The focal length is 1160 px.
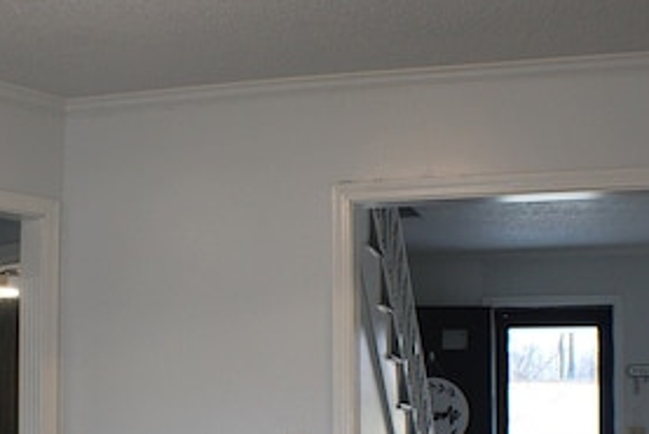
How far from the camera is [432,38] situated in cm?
345

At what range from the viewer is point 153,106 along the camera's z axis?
4.04 metres

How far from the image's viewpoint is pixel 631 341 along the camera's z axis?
7.90 m

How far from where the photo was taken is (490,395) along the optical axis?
782 centimetres

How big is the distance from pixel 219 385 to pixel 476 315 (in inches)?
169

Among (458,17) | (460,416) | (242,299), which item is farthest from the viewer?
(460,416)

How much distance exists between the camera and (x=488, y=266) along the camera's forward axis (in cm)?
816

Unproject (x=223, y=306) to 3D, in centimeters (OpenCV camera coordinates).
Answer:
(-34, 30, 389)

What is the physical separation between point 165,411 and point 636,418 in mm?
4712

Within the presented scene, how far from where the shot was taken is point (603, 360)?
312 inches

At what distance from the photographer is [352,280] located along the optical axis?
3.82m

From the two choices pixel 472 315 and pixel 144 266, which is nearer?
pixel 144 266

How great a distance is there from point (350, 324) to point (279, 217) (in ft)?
1.43

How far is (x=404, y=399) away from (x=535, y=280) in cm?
284

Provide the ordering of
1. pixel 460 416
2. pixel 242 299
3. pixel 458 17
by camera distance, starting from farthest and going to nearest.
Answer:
pixel 460 416
pixel 242 299
pixel 458 17

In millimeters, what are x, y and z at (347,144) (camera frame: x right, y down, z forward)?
(74, -234, 3858)

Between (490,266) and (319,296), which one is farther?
(490,266)

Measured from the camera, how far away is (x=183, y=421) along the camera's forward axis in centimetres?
387

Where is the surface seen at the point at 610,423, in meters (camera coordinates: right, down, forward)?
(1.90, 1.38, 7.82)

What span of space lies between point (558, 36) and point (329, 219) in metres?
0.92

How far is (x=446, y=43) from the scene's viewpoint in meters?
3.50

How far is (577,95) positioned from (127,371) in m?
1.73

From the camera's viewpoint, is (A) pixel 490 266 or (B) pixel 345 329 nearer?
(B) pixel 345 329
